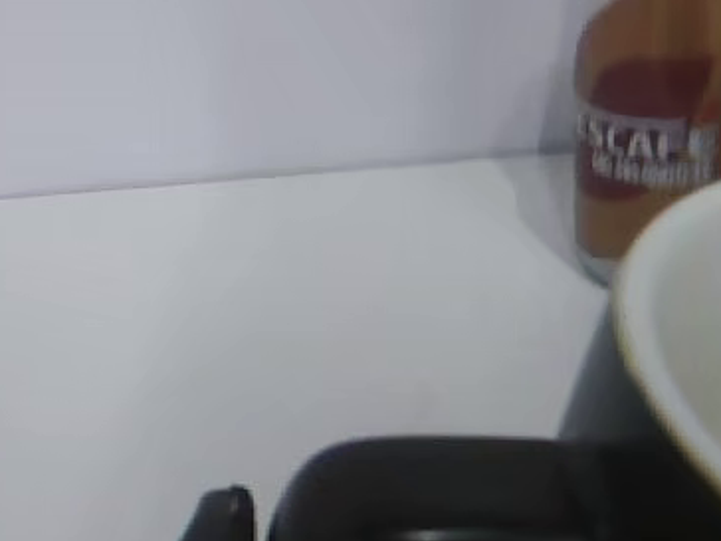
Question: farther from camera: point (32, 123) or point (678, 100)?
Answer: point (32, 123)

Question: What's the distance between point (355, 351) and point (367, 520)? (Unit: millimetres) A rough figure will do. Digits only.
Answer: 224

Question: If you measured from the camera, would point (428, 211) or point (367, 520) be closer?
Answer: point (367, 520)

